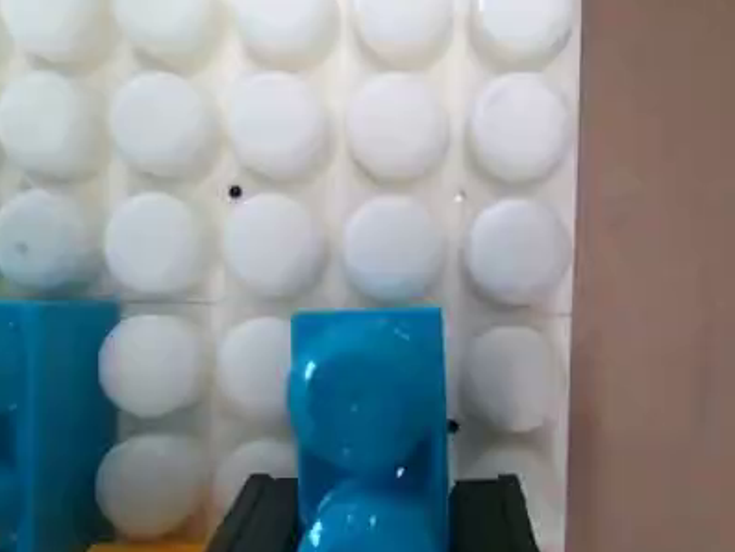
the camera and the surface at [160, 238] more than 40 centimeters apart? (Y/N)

N

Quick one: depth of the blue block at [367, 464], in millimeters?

113

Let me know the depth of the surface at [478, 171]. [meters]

0.186

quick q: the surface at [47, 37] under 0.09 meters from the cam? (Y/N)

N

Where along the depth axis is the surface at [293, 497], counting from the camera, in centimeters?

13.2

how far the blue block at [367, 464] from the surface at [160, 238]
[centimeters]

10.3

